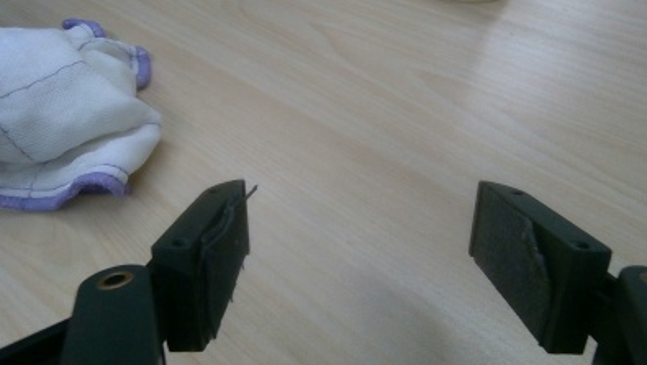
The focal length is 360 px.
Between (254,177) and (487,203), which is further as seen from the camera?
(254,177)

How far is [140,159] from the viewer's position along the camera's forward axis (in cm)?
17.6

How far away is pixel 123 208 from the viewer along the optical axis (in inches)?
6.86

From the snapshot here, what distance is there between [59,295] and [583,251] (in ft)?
0.611

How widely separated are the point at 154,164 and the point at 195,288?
0.464 feet

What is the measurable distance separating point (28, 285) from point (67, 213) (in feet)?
0.117

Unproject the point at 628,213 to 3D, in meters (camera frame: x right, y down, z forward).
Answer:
(0.130, 0.013, 0.150)

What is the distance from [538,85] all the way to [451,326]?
14.5 cm

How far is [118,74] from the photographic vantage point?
181 mm

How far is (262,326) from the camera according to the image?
13.8 cm

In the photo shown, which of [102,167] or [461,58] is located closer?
[102,167]

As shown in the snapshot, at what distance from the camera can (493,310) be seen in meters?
0.134

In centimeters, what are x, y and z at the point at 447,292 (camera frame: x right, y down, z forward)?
(4.9, 4.3, 13.9)

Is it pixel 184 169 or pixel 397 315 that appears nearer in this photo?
pixel 397 315

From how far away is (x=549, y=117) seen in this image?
0.183 metres

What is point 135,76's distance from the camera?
0.217 m

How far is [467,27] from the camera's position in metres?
0.231

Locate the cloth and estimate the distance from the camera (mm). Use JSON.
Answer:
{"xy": [49, 121], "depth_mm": 158}
